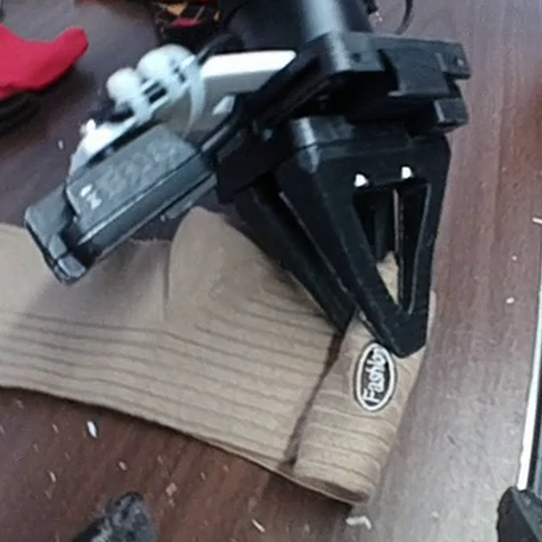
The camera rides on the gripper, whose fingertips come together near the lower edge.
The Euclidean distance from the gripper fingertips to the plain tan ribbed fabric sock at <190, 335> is 4.8 inches.
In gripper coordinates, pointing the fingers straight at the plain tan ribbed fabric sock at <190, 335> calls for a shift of 2.1 inches left and 1.2 inches down.
